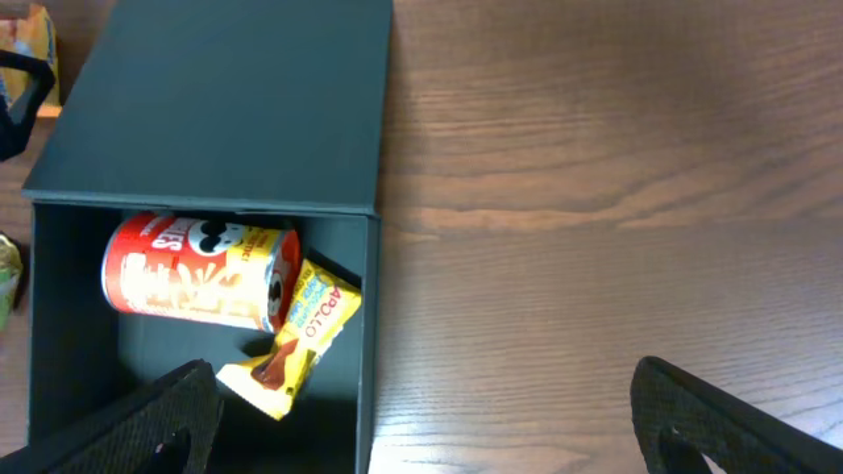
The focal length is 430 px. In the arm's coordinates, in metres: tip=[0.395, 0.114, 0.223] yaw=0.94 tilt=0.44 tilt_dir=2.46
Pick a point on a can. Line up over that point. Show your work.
Can: pixel (200, 270)
Going straight down, the gripper lands at: (412, 285)
Error right in the image ≈ -0.128 m
Error up in the image ≈ 0.016 m
Image right, in the arm's axes = (cos(yaw), sin(yaw)) = (cos(0.94), sin(0.94)) = (0.590, 0.808)
Image up, in the arm's axes = (-sin(yaw), cos(yaw)) = (-0.808, 0.590)
Move = error right × image right + error up × image up = -0.128 × (0.590, 0.808) + 0.016 × (-0.808, 0.590) = (-0.088, -0.094) m
New position = tip + move = (0.395, 0.114) + (-0.088, -0.094) = (0.307, 0.020) m
Distance to move = √((-0.088)² + (-0.094)²) = 0.129 m
Lined up already (within 0.02 m)? 0.129 ≥ 0.02, so no
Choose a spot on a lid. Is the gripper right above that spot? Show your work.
Lid: pixel (220, 117)
Going straight down, the gripper lands at: (412, 285)
Error right in the image ≈ -0.122 m
Error up in the image ≈ 0.111 m
Image right, in the arm's axes = (cos(yaw), sin(yaw)) = (cos(0.94), sin(0.94)) = (0.590, 0.808)
Image up, in the arm's axes = (-sin(yaw), cos(yaw)) = (-0.808, 0.590)
Move = error right × image right + error up × image up = -0.122 × (0.590, 0.808) + 0.111 × (-0.808, 0.590) = (-0.162, -0.033) m
New position = tip + move = (0.395, 0.114) + (-0.162, -0.033) = (0.233, 0.081) m
Distance to move = √((-0.162)² + (-0.033)²) = 0.165 m
Lined up (within 0.02 m)? 0.165 ≥ 0.02, so no
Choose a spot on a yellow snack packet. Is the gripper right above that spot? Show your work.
Yellow snack packet: pixel (265, 379)
Going straight down, the gripper lands at: (412, 285)
Error right in the image ≈ -0.102 m
Error up in the image ≈ -0.064 m
Image right, in the arm's axes = (cos(yaw), sin(yaw)) = (cos(0.94), sin(0.94)) = (0.590, 0.808)
Image up, in the arm's axes = (-sin(yaw), cos(yaw)) = (-0.808, 0.590)
Move = error right × image right + error up × image up = -0.102 × (0.590, 0.808) + (-0.064) × (-0.808, 0.590) = (-0.008, -0.120) m
New position = tip + move = (0.395, 0.114) + (-0.008, -0.120) = (0.387, -0.006) m
Distance to move = √((-0.008)² + (-0.120)²) = 0.120 m
Lined up (within 0.02 m)? 0.120 ≥ 0.02, so no
